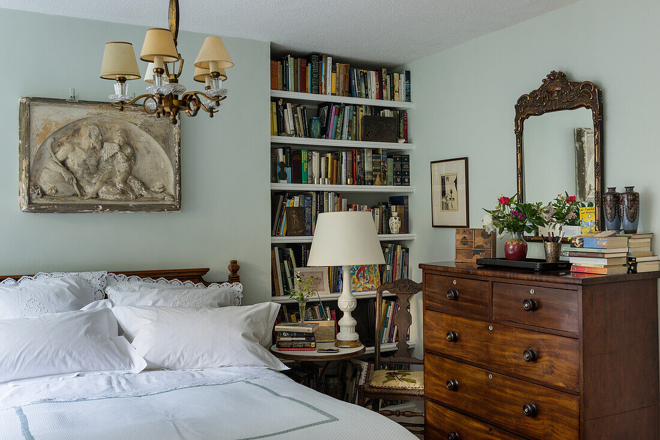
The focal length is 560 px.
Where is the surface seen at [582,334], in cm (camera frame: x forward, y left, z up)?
(233, -105, -48)

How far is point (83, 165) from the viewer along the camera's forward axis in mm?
3182

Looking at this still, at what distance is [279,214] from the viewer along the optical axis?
388cm

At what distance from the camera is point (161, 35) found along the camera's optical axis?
5.91ft

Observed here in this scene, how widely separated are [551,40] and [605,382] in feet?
6.07

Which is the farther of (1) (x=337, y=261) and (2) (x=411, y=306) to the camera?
(2) (x=411, y=306)

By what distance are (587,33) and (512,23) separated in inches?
20.1

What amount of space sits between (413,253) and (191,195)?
1.73m

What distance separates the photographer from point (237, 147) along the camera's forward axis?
3643 mm

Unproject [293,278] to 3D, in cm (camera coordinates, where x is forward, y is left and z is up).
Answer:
(393, 25, -41)

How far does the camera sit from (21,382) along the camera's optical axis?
2414 mm

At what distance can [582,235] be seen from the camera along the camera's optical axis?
8.47 ft

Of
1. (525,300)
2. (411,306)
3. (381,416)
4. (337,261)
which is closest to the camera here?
(381,416)

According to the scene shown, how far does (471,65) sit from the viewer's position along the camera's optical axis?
12.1ft

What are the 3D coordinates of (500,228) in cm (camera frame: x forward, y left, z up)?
(297, -91, -4)

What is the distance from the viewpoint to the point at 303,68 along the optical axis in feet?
12.9

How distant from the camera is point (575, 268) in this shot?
257 cm

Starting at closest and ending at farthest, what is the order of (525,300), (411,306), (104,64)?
(104,64) → (525,300) → (411,306)

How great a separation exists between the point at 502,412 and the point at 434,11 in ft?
7.05

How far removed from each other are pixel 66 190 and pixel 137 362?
1120 mm

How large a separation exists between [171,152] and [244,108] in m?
0.57

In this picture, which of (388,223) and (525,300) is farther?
(388,223)
